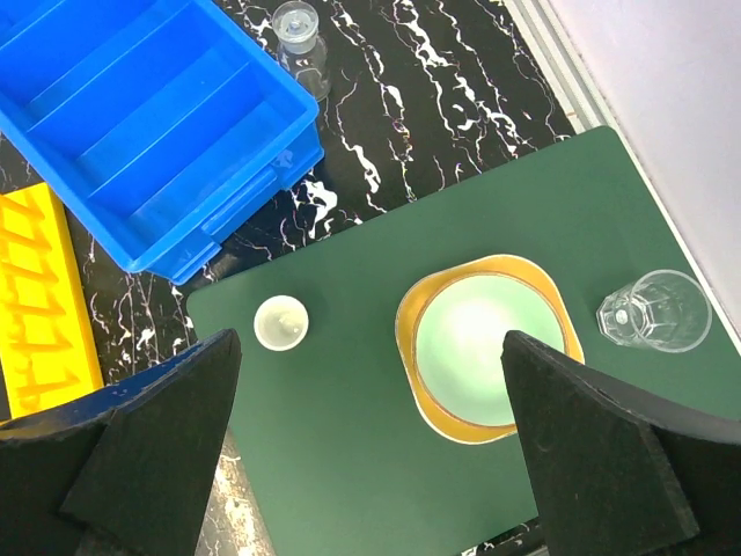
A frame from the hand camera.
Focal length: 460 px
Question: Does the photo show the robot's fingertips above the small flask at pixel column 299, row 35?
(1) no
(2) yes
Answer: 1

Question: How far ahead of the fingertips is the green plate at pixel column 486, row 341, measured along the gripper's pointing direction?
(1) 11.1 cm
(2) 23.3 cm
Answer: 1

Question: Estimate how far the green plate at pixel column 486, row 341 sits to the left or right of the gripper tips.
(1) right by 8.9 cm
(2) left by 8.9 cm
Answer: 1

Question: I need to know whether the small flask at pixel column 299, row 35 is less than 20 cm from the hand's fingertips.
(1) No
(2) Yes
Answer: 1

